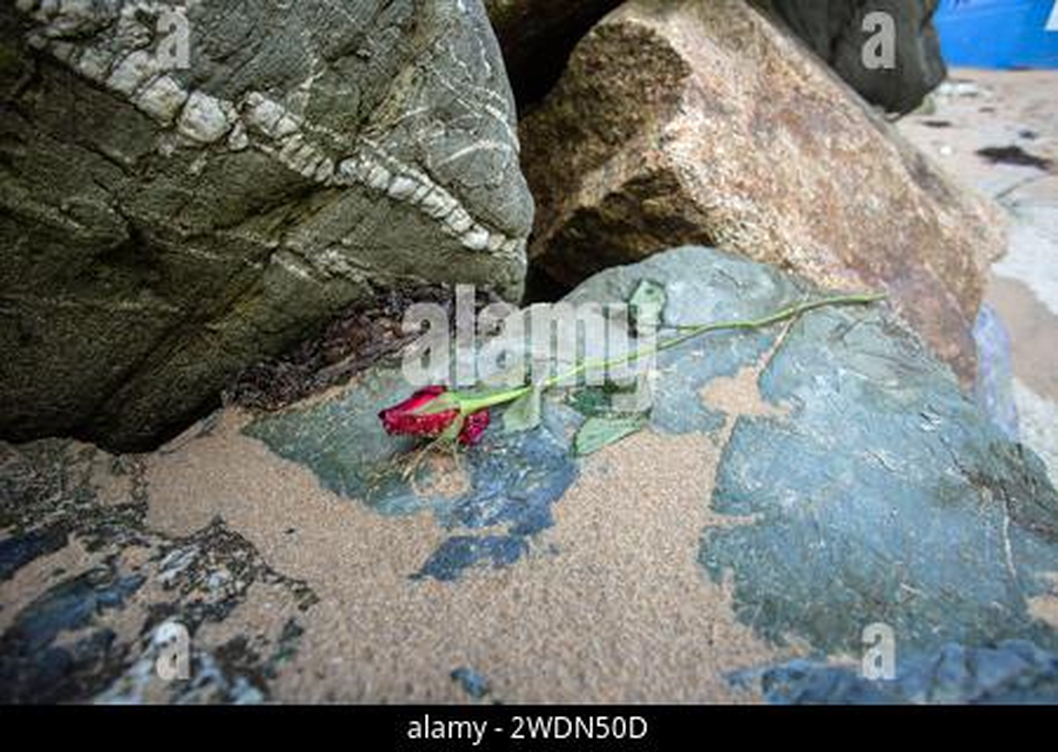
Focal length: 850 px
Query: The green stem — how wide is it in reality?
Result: About 0.5 centimetres.
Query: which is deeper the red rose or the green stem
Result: The green stem is further away.
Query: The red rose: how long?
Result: 6.3 centimetres end to end.
